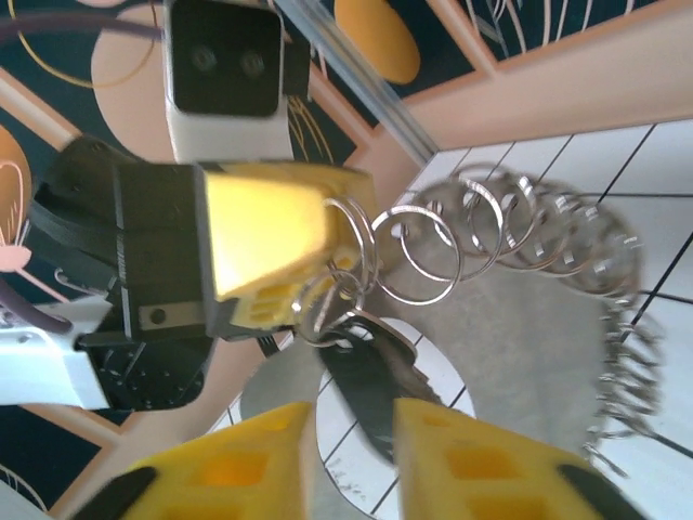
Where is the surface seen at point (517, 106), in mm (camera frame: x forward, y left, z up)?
(599, -241, 222)

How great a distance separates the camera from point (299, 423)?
7.8cm

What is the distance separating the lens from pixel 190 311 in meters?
0.170

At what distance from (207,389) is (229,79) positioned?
70.3cm

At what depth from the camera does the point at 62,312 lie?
27.6cm

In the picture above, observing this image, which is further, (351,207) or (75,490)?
(75,490)

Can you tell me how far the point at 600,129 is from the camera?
508 mm

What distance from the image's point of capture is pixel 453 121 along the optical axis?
0.733 meters

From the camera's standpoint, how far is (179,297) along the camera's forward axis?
167 millimetres

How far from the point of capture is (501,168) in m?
0.611

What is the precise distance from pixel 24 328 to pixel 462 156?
64.5 cm

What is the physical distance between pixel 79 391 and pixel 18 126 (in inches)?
21.58

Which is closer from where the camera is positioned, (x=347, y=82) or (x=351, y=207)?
(x=351, y=207)

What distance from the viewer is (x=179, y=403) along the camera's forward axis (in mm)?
267

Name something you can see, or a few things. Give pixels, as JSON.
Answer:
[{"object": "keyring", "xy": [509, 232]}, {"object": "keys", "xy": [368, 386]}]

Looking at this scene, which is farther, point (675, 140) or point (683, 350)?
point (675, 140)

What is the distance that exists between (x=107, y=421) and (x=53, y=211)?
64.8 cm

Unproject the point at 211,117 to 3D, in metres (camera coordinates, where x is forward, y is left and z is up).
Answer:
(0.172, 0.054, 0.059)
